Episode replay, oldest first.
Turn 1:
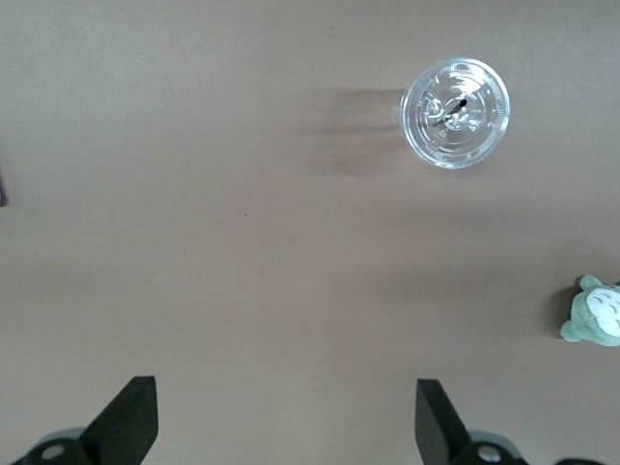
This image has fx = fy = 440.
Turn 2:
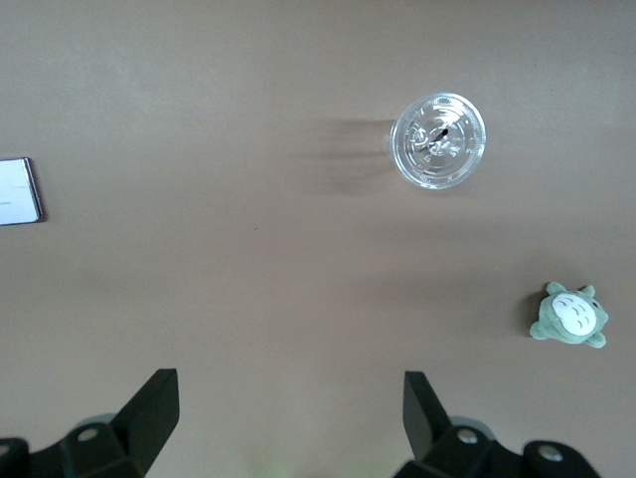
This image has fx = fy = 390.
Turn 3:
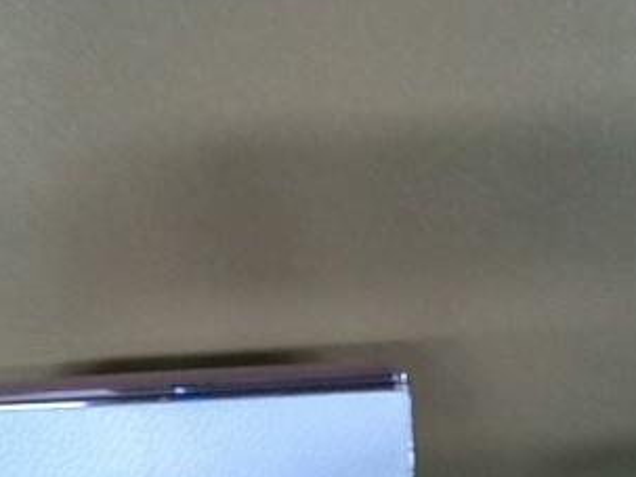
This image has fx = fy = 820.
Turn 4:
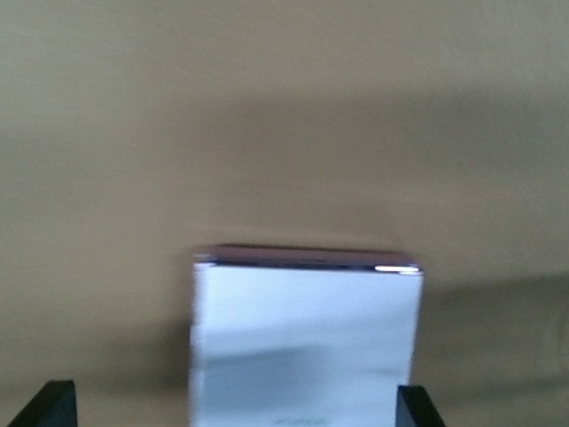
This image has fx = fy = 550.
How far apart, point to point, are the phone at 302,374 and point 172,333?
0.05 m
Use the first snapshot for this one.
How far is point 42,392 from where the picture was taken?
0.61 m, roughly.
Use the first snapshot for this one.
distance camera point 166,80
Its depth is about 0.51 m.
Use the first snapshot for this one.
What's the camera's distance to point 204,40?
0.50 m, roughly.
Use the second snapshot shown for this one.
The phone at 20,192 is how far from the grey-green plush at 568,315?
Roughly 0.78 m.
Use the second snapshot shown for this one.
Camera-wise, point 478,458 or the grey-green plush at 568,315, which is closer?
Point 478,458, it seems.
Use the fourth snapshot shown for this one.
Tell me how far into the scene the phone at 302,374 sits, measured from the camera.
Looks like 0.20 m.
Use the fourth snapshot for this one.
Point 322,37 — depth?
Maybe 0.18 m.
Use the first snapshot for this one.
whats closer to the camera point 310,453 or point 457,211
Point 457,211, it seems.
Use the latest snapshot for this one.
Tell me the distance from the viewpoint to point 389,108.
The camera is 0.19 m from point 389,108.
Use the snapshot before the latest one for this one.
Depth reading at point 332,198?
That's 0.16 m.
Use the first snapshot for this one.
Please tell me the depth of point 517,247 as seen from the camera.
The depth is 0.58 m.
